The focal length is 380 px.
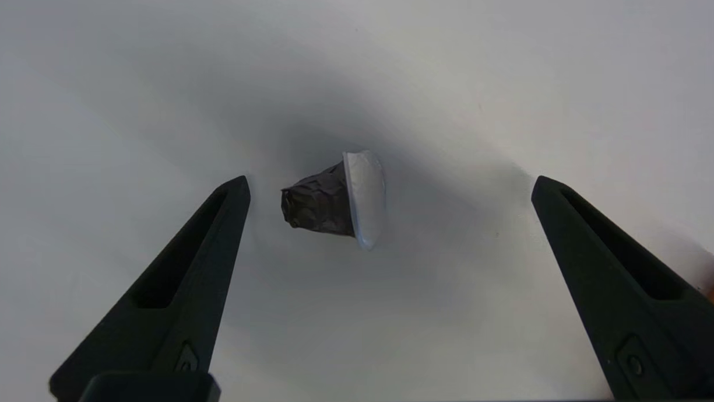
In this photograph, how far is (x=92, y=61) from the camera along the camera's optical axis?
126mm

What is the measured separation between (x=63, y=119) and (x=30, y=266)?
5.6 centimetres

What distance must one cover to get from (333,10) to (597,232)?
10.5cm

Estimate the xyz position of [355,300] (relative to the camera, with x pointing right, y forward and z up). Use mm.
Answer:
(-1, 147, -39)

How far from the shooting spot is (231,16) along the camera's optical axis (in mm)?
125

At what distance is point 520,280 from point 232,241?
0.111 meters

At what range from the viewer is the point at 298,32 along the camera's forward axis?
0.127m

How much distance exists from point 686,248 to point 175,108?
205mm

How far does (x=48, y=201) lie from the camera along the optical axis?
134 millimetres

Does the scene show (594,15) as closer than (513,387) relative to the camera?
Yes

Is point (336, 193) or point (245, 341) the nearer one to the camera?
point (336, 193)

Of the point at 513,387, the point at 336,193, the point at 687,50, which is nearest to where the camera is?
the point at 336,193

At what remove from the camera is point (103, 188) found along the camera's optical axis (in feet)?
0.440

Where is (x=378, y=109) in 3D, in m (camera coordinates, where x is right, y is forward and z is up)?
(0.008, 0.133, 0.032)

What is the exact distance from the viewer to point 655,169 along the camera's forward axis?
14.2cm

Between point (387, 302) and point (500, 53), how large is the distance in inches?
3.96

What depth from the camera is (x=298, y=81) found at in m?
0.130

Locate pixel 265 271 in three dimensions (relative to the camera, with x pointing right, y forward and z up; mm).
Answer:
(-34, 143, -27)

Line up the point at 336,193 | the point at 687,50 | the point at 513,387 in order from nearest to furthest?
the point at 336,193
the point at 687,50
the point at 513,387

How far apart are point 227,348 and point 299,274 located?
0.138ft

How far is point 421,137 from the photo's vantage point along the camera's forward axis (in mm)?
135

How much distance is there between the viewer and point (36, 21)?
0.123 metres
